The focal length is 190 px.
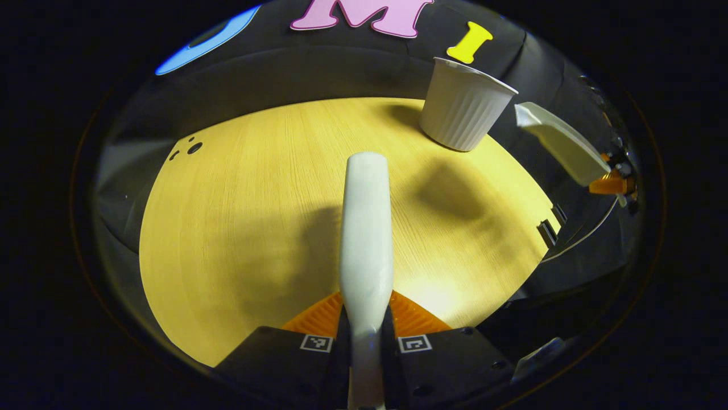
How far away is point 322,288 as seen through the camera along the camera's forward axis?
0.204 m

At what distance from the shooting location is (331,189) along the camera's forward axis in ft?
0.964

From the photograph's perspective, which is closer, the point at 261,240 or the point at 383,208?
the point at 383,208

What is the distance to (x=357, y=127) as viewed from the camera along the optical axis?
1.351 ft

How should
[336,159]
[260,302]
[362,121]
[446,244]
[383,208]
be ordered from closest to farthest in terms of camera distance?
[383,208] < [260,302] < [446,244] < [336,159] < [362,121]

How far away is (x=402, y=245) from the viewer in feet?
0.826

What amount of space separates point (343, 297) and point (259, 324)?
168 millimetres

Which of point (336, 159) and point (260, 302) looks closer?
point (260, 302)

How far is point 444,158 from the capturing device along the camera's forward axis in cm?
38.1

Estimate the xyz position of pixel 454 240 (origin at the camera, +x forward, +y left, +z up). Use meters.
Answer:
(0.263, -0.146, -0.057)

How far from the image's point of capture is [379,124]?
1.417 feet

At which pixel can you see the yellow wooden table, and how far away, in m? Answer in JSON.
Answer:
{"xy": [244, 216], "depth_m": 0.243}

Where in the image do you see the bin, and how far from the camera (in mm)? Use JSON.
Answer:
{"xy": [464, 111], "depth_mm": 299}

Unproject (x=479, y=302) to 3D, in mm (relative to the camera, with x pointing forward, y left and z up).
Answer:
(205, -181, -164)

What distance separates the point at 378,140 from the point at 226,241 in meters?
0.376

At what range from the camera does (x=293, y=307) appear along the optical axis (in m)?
0.184

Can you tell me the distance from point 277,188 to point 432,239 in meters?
0.270

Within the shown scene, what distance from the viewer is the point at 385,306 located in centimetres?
10.3

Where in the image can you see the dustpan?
(560, 143)

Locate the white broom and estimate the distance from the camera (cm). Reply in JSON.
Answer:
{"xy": [367, 227], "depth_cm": 11.9}

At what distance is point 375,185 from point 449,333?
0.402 ft
